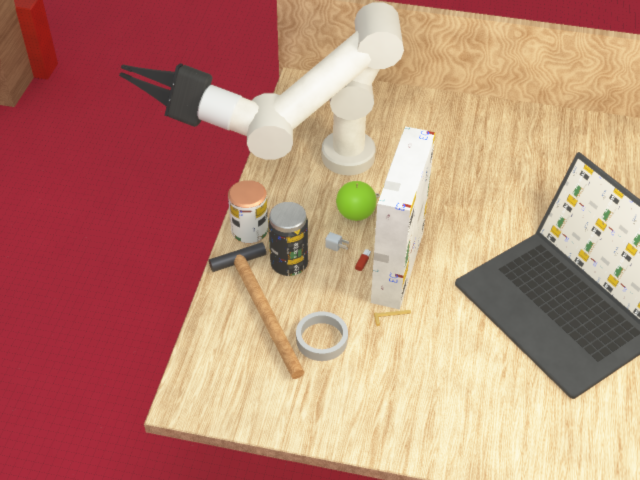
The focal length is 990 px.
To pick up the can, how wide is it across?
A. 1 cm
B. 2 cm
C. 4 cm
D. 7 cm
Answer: D.
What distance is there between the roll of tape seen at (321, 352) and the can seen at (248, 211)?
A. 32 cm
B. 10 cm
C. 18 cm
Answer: A.
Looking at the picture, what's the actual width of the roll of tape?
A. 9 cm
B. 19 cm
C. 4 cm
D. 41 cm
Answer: A.
